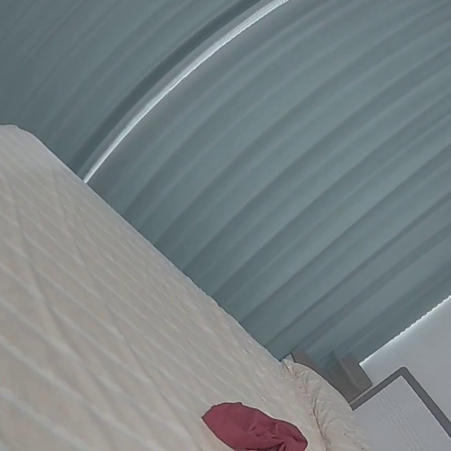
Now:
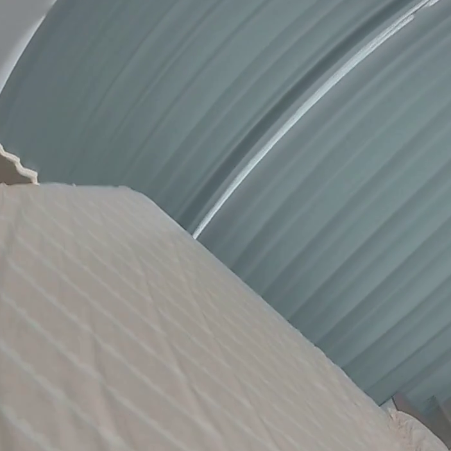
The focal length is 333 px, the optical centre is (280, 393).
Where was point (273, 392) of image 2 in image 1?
[150, 326]
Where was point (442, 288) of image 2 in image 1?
[340, 241]
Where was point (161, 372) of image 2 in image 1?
[16, 291]
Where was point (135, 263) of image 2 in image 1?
[6, 192]
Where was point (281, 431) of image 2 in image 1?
[155, 363]
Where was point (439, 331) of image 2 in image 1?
[336, 285]
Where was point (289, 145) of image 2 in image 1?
[189, 90]
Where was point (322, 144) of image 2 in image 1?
[224, 90]
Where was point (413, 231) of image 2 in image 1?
[312, 183]
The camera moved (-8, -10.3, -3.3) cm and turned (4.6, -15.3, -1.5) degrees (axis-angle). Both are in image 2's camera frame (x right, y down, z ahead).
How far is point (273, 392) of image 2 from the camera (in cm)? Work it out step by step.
In image 1: (150, 326)
Lens distortion: too large to triangulate
Depth ≈ 88.4 cm
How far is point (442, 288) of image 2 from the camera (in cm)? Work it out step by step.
In image 1: (340, 241)
Lens distortion: too large to triangulate
Depth ≈ 157.0 cm
